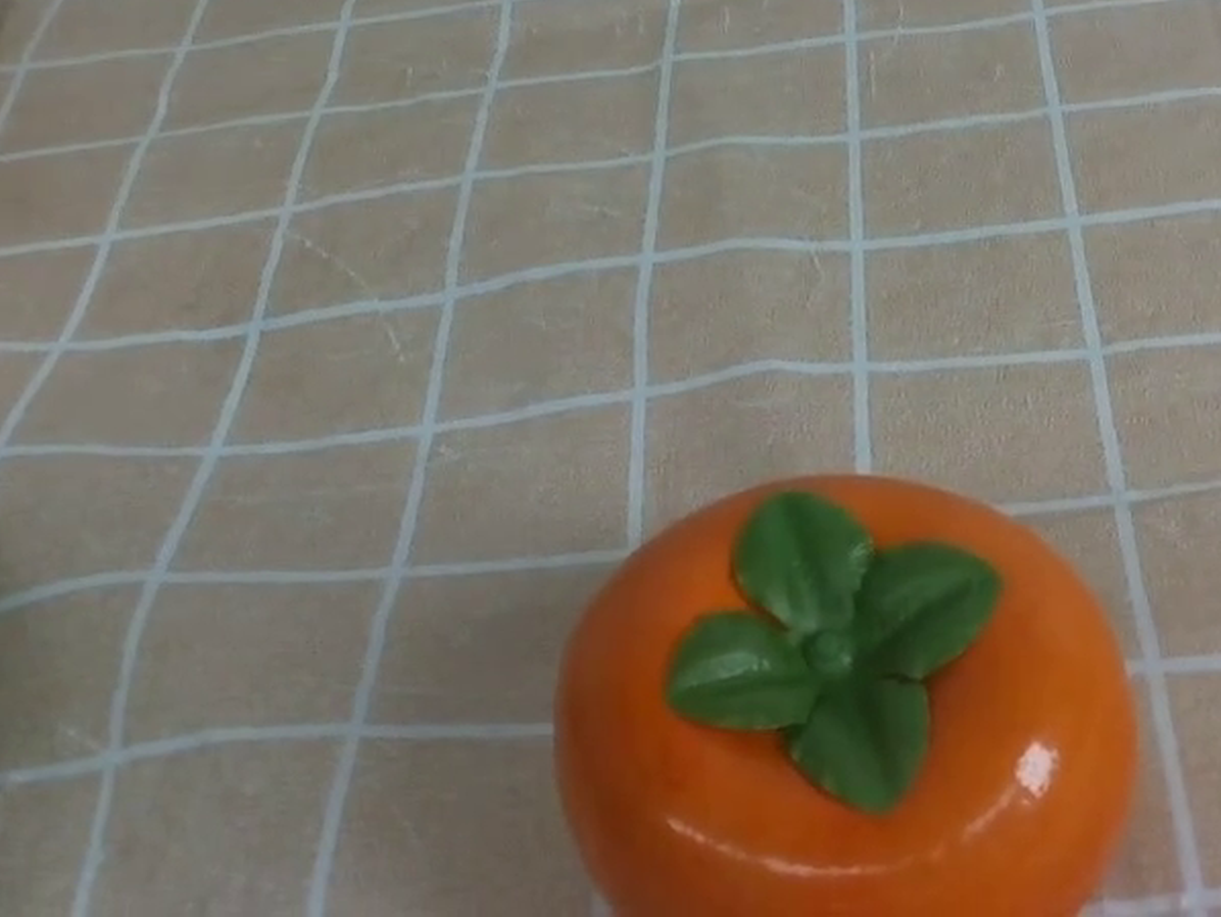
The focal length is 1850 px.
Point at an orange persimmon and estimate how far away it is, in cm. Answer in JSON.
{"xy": [713, 832], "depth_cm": 26.8}
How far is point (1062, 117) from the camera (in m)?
0.452
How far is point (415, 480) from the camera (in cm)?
40.6
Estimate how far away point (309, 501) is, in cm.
40.6
